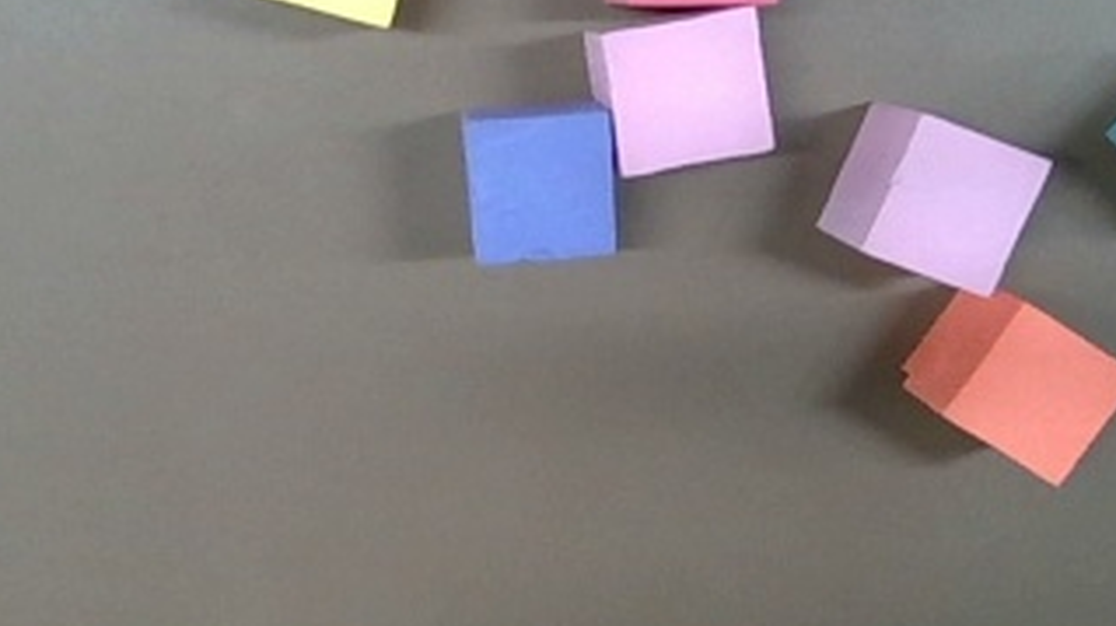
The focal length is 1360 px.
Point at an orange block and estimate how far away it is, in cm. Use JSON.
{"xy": [998, 368], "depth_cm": 57.0}
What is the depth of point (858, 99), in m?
0.61
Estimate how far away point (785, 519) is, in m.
0.64
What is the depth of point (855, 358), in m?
0.63
